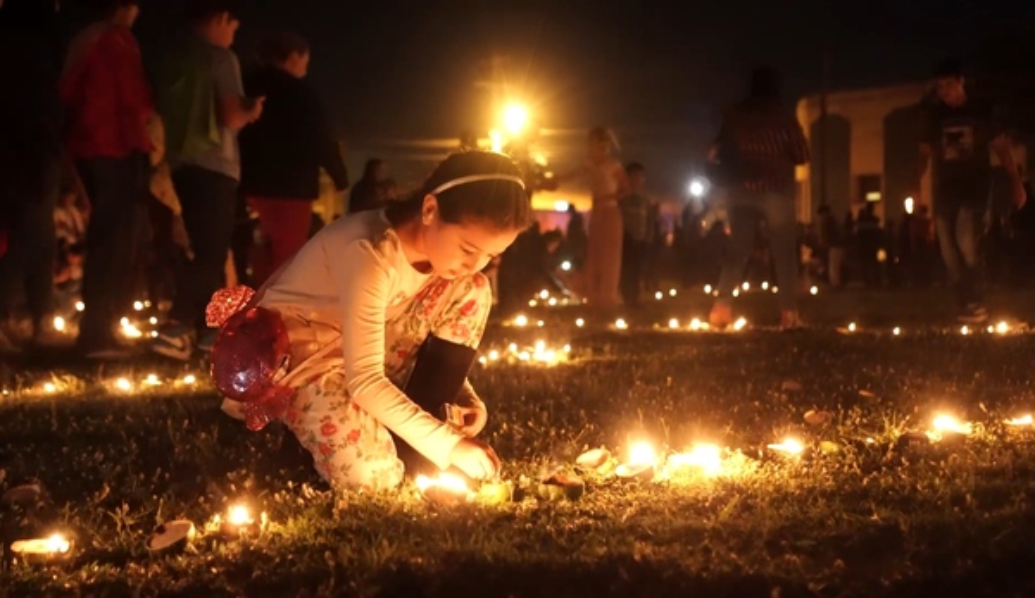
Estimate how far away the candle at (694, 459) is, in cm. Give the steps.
Edge pixels: (667, 458), (721, 468)
Actual size ≈ 17.8 cm
Size in pixels = √((721 - 667)² + (468 - 458)²) = 55 px
Focal length ≈ 1460 px
Distance = focal length · actual size / size in pixels = 1460 · 17.8 / 55 = 472.5 cm
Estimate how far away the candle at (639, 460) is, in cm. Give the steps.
Edge pixels: (615, 467), (656, 467)
Actual size ≈ 13.0 cm
Size in pixels = 656 - 615 = 41 px
Distance = focal length · actual size / size in pixels = 1460 · 13.0 / 41 = 462.9 cm
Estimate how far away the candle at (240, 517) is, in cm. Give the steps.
Edge pixels: (208, 522), (268, 522)
Actual size ≈ 16.2 cm
Size in pixels = 268 - 208 = 60 px
Distance = focal length · actual size / size in pixels = 1460 · 16.2 / 60 = 394.2 cm
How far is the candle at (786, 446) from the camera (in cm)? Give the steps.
Edge pixels: (767, 444), (803, 451)
Actual size ≈ 12.3 cm
Size in pixels = √((803 - 767)² + (451 - 444)²) = 37 px
Distance = focal length · actual size / size in pixels = 1460 · 12.3 / 37 = 485.4 cm
